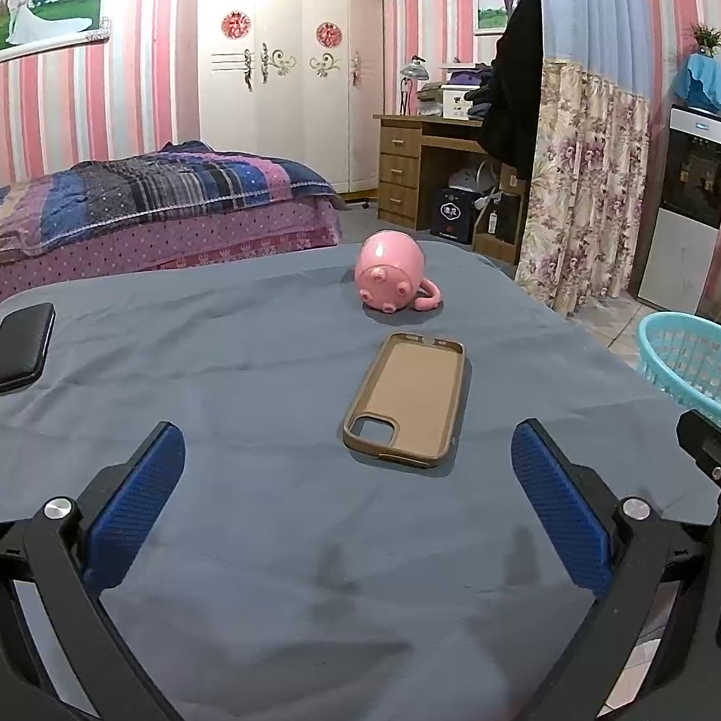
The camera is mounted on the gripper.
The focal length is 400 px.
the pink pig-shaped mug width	0.08 m.
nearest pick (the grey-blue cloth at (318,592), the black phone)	The grey-blue cloth.
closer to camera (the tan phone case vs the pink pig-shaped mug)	The tan phone case.
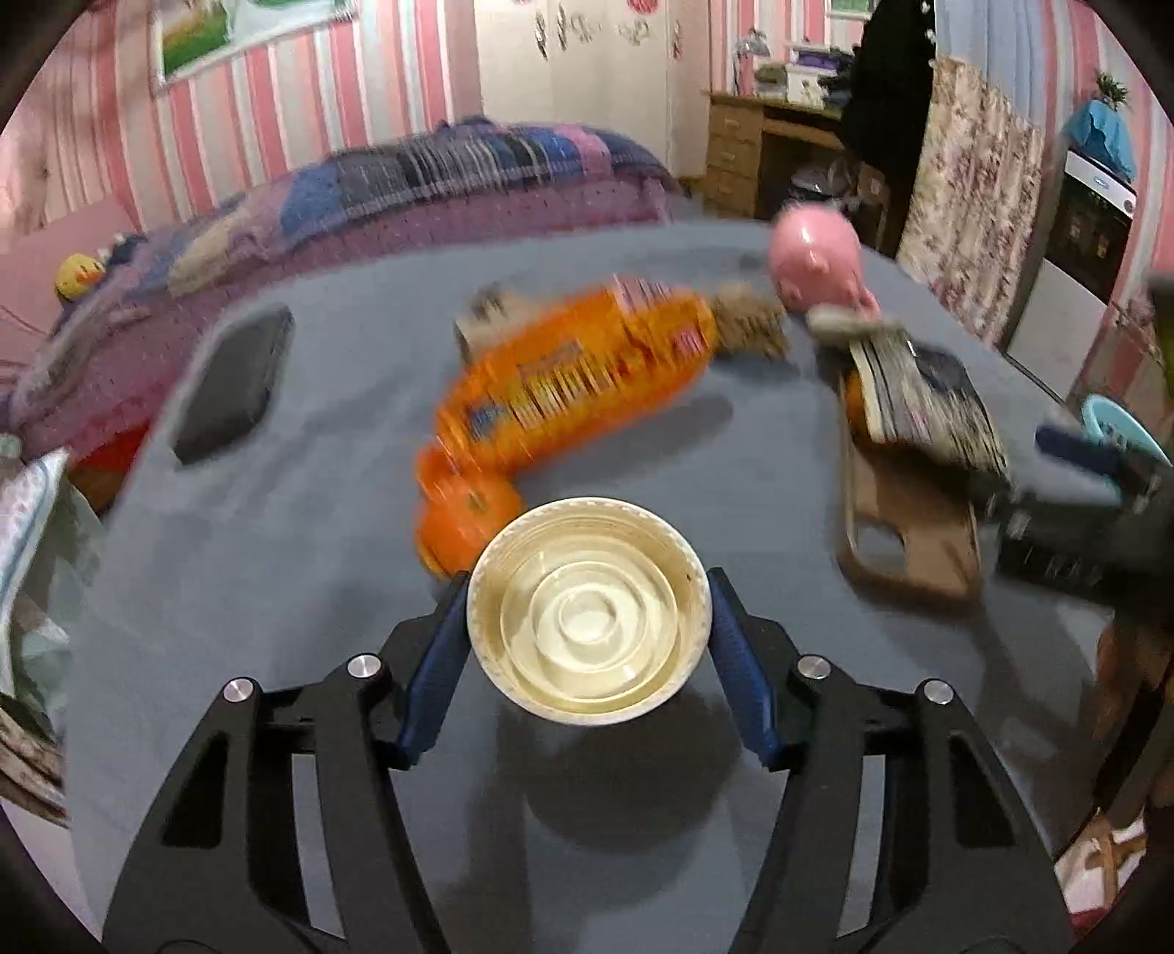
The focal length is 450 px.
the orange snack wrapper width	0.06 m.
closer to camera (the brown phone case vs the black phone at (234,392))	The brown phone case.
